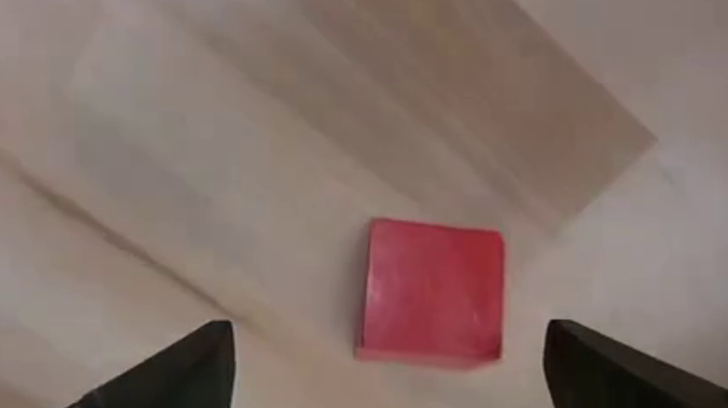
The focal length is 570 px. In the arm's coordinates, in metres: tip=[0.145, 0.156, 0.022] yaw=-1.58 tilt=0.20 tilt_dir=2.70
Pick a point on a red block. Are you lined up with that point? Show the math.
Red block: pixel (435, 264)
Spot straight below the gripper: (404, 300)
Offset right in the picture ≈ 0.006 m
Offset up in the picture ≈ 0.007 m
Picture right, in the arm's axes = (cos(yaw), sin(yaw)) = (cos(-1.58), sin(-1.58)) = (-0.009, -1.000)
Picture up, in the arm's axes = (-sin(yaw), cos(yaw)) = (1.000, -0.009)
Move = offset right × picture right + offset up × picture up = 0.006 × (-0.009, -1.000) + 0.007 × (1.000, -0.009) = (0.007, -0.006) m
Goal = tip + move = (0.145, 0.156) + (0.007, -0.006) = (0.152, 0.150) m
Distance to move = √(0.007² + (-0.006)²) = 0.009 m
Lined up (within 0.02 m)? 0.009 < 0.02, so yes
